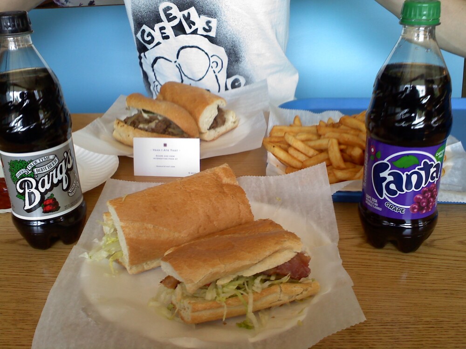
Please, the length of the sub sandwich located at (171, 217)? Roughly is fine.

Measured end to end, the sub sandwich located at (171, 217) is approximately 15 centimetres.

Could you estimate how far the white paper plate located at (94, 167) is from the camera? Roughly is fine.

The white paper plate located at (94, 167) sits 71 centimetres from the camera.

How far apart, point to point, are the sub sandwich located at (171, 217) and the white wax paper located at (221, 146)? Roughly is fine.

The white wax paper located at (221, 146) lies at a distance from the sub sandwich located at (171, 217) of about 27 centimetres.

